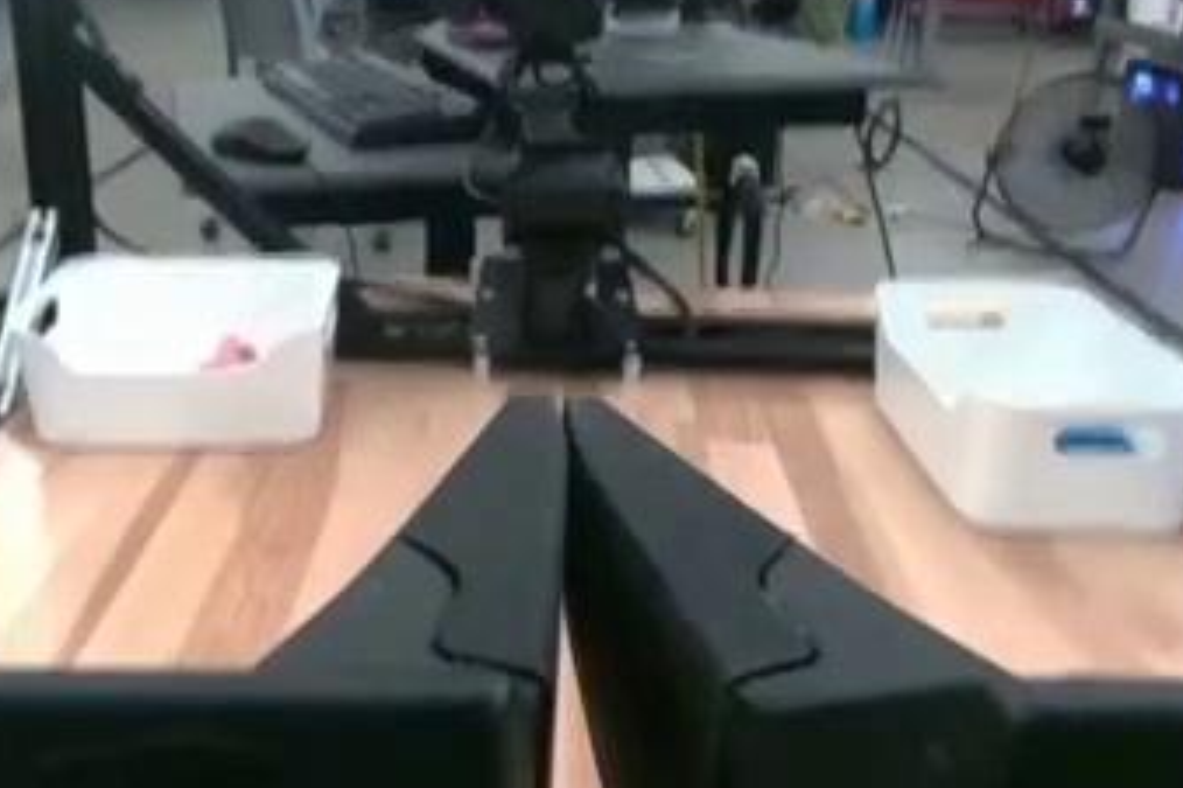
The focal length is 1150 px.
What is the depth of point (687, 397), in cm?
78.7
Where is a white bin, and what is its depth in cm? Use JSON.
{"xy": [120, 386], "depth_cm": 68.7}
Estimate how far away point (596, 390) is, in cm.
79.1
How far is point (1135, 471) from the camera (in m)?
0.599
